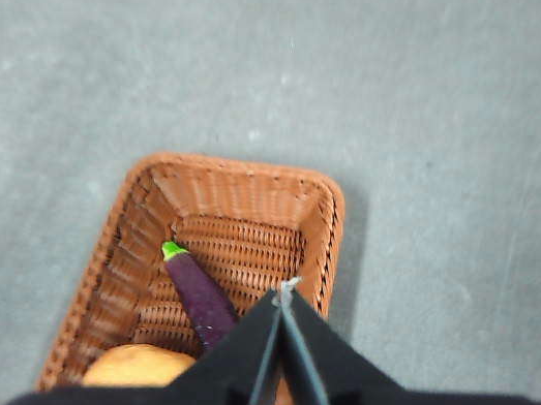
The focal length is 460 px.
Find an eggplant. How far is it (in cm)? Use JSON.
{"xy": [209, 308], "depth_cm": 36.3}
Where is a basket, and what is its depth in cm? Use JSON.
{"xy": [260, 224], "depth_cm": 43.6}
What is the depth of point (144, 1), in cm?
60.5
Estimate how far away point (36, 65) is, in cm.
56.0
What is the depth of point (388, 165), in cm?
47.0
